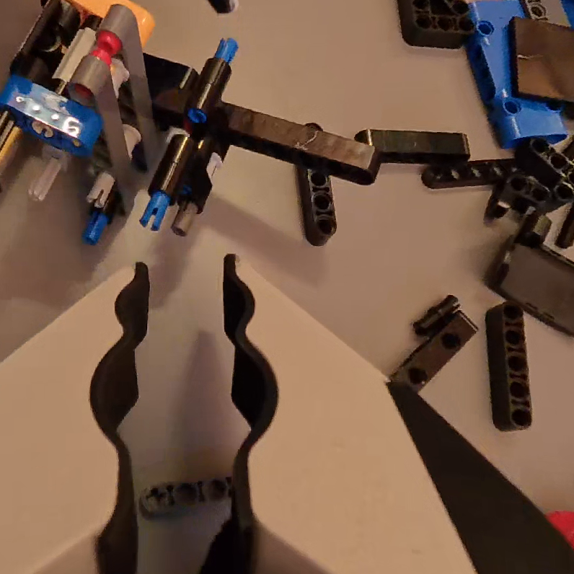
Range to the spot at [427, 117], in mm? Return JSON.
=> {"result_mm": 219}
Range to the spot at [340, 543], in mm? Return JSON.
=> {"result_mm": 70}
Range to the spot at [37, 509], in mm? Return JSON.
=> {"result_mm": 66}
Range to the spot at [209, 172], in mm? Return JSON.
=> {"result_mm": 158}
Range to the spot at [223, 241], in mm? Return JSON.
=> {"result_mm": 180}
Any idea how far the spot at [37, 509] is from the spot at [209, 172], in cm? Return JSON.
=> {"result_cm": 10.9}
